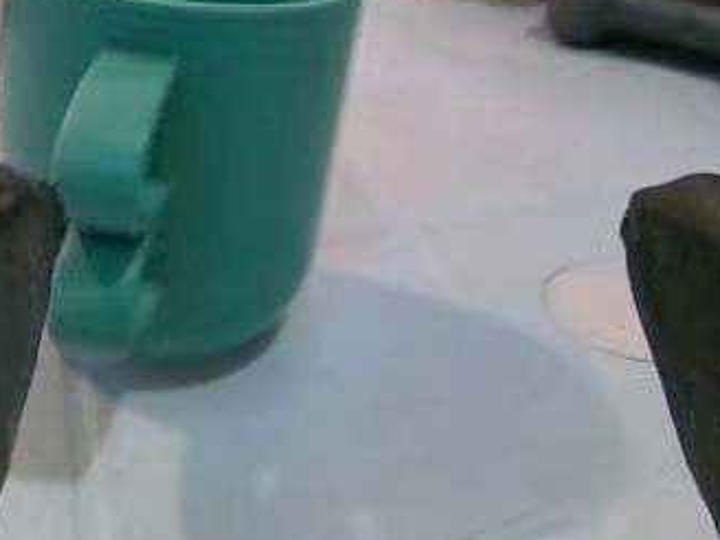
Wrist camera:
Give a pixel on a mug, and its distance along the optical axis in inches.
<181, 126>, 6.6 in
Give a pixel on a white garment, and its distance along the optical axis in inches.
There isn't a white garment in this view.
